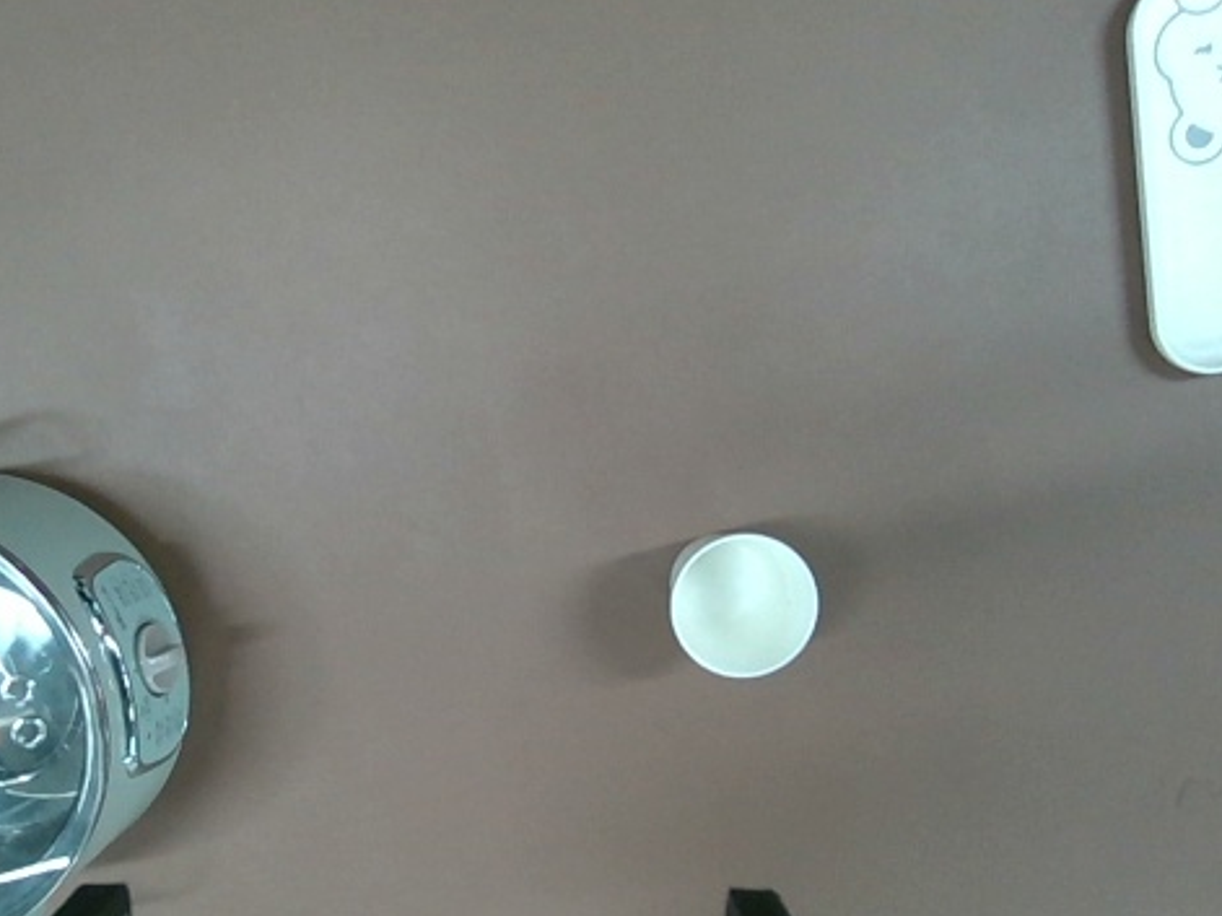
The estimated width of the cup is 3.0 in.
